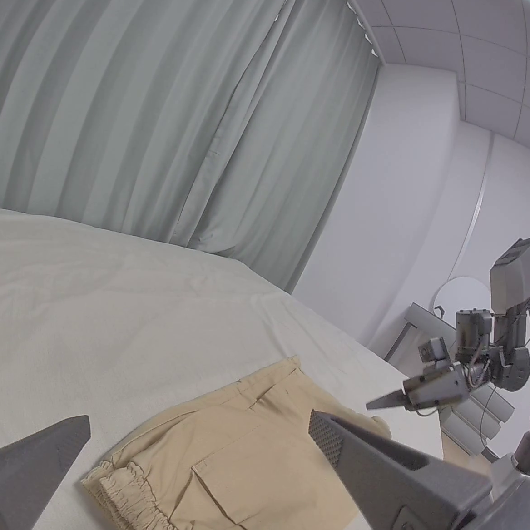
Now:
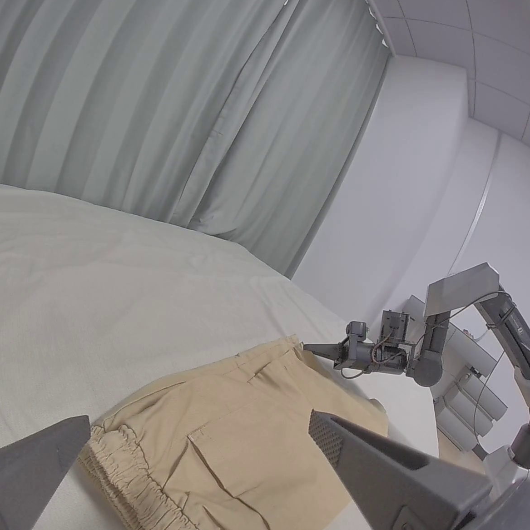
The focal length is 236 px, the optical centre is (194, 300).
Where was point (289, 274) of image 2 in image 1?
[290, 290]
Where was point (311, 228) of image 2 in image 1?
[310, 241]
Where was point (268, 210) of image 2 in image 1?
[266, 225]
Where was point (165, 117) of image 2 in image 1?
[162, 139]
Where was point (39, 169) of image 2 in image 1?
[40, 193]
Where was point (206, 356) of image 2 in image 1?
[208, 384]
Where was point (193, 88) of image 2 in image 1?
[188, 109]
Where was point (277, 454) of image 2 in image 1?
[278, 481]
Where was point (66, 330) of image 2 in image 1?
[72, 365]
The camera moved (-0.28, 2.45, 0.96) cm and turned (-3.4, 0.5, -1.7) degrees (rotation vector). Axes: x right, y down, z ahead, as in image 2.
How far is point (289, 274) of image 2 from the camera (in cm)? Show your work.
In image 1: (290, 290)
Lens distortion: small
Without the rotation = (290, 290) rotated by (3.4, -0.5, 1.7) degrees = (288, 279)
Disparity in y = 279 - 274 = 5 px, too small to triangulate
Estimated depth ≈ 212.6 cm
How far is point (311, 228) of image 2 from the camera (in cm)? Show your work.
In image 1: (310, 241)
Lens distortion: too large to triangulate
Estimated depth ≈ 194.3 cm
